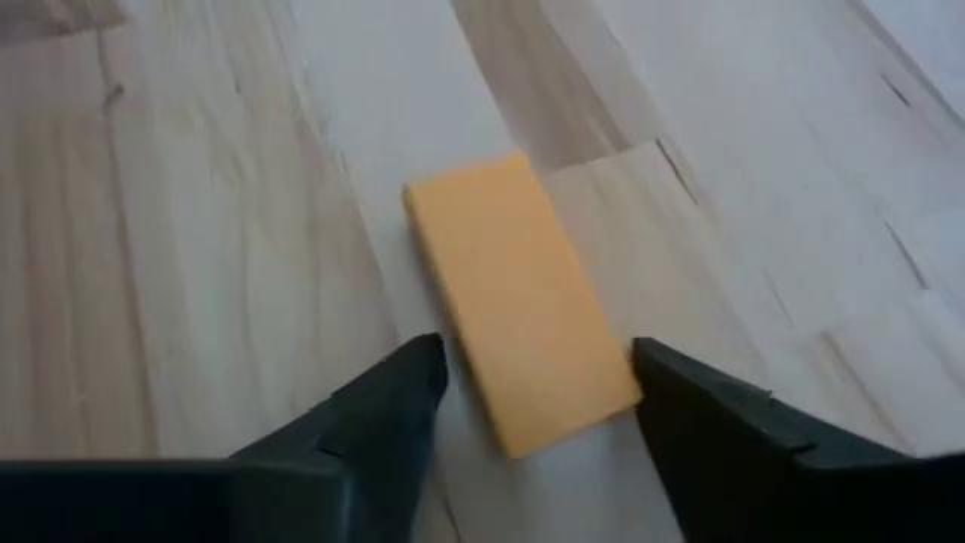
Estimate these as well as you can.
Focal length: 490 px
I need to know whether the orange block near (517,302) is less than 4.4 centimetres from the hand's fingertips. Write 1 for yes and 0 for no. 1
